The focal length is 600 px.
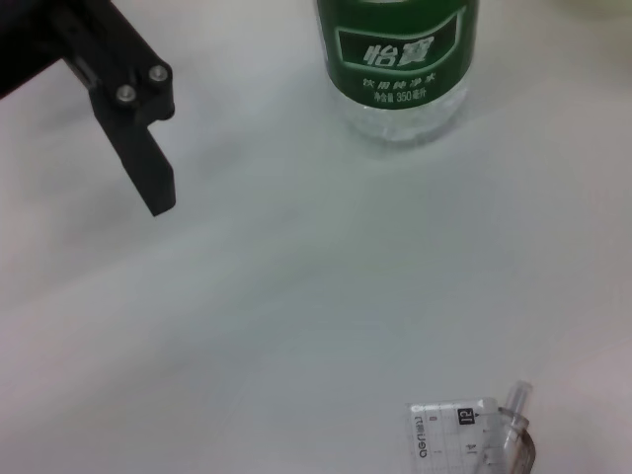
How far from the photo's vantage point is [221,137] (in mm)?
275

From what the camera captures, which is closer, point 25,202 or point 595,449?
point 595,449

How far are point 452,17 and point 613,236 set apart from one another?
10.5 centimetres

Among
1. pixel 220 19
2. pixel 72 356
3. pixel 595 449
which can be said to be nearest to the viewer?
pixel 595 449

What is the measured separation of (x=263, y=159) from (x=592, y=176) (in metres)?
0.138

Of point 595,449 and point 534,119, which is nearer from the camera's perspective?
point 595,449

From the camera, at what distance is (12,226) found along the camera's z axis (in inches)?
10.61

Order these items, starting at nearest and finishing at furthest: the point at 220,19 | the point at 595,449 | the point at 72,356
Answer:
the point at 595,449 → the point at 72,356 → the point at 220,19

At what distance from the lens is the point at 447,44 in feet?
0.675

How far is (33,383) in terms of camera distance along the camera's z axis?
23.5 centimetres

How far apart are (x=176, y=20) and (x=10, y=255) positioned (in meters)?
0.143

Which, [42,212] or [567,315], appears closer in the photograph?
[567,315]

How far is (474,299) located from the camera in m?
0.226

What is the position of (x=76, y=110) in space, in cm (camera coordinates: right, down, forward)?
(-12.2, -6.3, 29.8)

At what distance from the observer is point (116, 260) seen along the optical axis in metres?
0.254

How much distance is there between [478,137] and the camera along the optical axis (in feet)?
0.849

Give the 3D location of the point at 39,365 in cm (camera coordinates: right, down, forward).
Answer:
(-11.1, 5.0, 23.7)

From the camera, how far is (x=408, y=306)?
0.228 metres

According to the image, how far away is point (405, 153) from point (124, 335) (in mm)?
138

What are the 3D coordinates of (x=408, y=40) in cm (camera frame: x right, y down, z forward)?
(2.8, -6.5, 19.8)

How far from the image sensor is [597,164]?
0.247 m

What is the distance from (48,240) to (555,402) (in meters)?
0.214

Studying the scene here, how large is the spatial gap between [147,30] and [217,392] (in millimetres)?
194
